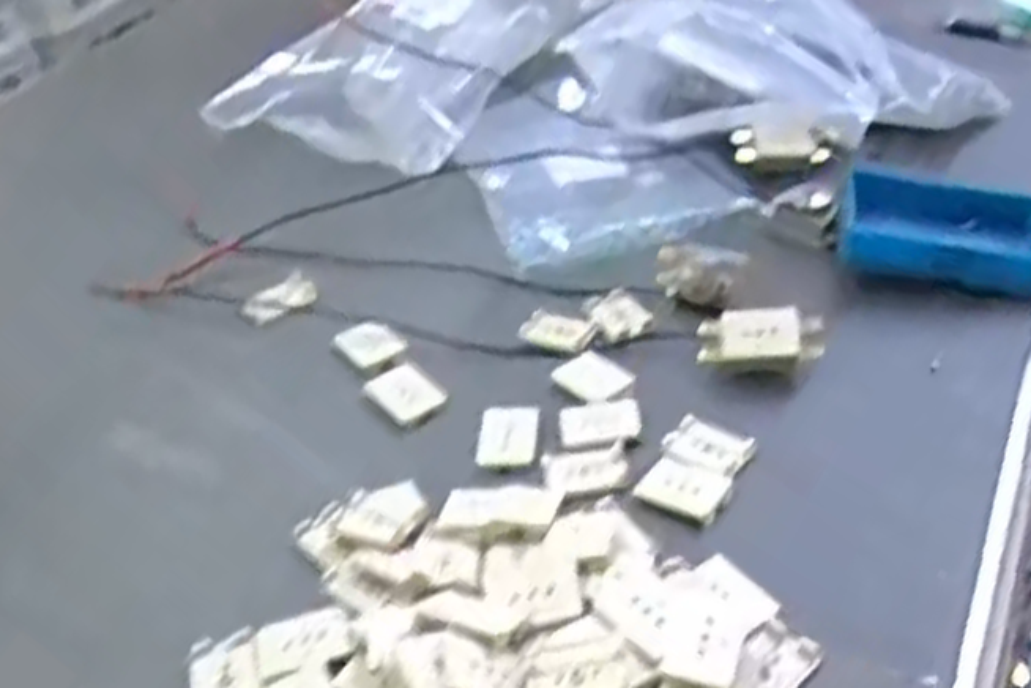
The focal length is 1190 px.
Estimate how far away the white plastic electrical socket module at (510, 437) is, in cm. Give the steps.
Edges: (477, 437), (538, 437)
Physical size ≈ 2.9 cm
Apparent size = 538 − 477 = 61 px
Depth = focal length × physical size ÷ apparent size = 1190 × 2.9 ÷ 61 = 56.6 cm
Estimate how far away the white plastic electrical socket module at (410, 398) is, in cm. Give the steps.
Edges: (380, 373), (428, 417)
Physical size ≈ 3.3 cm
Apparent size = √((428 − 380)² + (417 − 373)²) = 65 px
Depth = focal length × physical size ÷ apparent size = 1190 × 3.3 ÷ 65 = 60.4 cm
